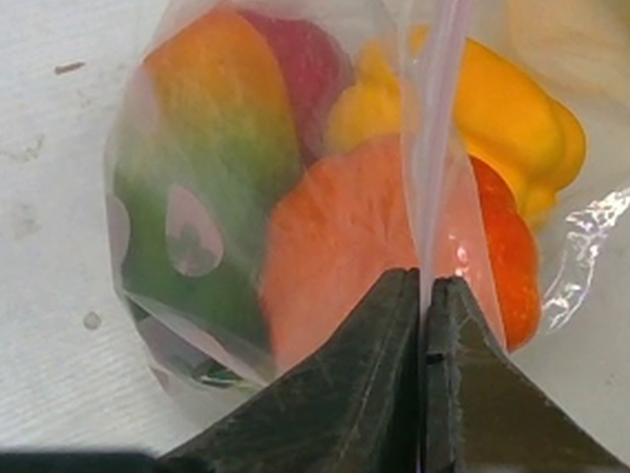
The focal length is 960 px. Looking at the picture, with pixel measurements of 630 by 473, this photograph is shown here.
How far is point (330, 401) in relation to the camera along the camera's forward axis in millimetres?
94

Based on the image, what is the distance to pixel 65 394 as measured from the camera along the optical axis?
393 mm

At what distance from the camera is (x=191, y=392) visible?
393mm

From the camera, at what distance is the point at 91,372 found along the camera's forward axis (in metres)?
0.396

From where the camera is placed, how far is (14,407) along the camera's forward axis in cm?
39.0

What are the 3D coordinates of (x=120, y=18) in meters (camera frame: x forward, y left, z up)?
(0.434, 0.084, 0.096)

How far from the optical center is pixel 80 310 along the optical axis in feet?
1.317

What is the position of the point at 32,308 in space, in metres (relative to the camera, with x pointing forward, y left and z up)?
(0.400, 0.109, -0.028)

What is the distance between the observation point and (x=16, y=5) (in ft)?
1.413

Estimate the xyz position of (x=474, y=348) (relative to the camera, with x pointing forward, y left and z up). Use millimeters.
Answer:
(108, -18, -13)

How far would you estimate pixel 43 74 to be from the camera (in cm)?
42.4

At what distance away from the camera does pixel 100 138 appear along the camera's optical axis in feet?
1.378

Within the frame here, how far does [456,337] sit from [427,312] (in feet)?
0.061
